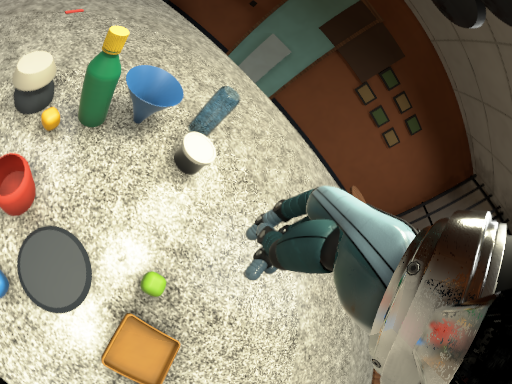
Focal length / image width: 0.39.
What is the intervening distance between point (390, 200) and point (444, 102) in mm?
2545

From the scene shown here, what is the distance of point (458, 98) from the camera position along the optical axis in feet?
6.88

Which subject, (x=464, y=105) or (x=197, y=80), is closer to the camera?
(x=197, y=80)

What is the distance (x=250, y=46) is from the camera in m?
2.95

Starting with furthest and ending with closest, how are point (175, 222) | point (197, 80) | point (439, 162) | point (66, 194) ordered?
1. point (439, 162)
2. point (197, 80)
3. point (175, 222)
4. point (66, 194)

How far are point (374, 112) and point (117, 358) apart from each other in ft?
13.27

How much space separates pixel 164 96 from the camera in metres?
0.34

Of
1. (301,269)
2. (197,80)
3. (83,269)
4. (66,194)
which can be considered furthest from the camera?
(197,80)

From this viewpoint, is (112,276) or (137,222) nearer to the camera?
(112,276)

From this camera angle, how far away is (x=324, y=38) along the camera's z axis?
8.291ft

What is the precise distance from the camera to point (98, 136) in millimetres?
273

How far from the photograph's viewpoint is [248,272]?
0.447ft

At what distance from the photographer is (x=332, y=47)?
2.58 meters

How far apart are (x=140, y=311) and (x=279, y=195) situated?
476 millimetres

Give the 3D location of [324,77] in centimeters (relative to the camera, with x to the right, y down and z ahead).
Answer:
(119.4, -199.7, 299.8)

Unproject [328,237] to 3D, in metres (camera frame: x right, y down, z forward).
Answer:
(0.029, 0.019, 0.077)

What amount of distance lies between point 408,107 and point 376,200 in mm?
2248

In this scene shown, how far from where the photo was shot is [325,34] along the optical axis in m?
2.47

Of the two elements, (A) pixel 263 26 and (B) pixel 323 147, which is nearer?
(A) pixel 263 26

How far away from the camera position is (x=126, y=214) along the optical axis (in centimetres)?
27.0

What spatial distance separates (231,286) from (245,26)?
3.95m

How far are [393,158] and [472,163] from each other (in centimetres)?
223.9

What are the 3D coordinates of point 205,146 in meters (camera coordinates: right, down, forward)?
(-0.100, -0.090, 0.385)
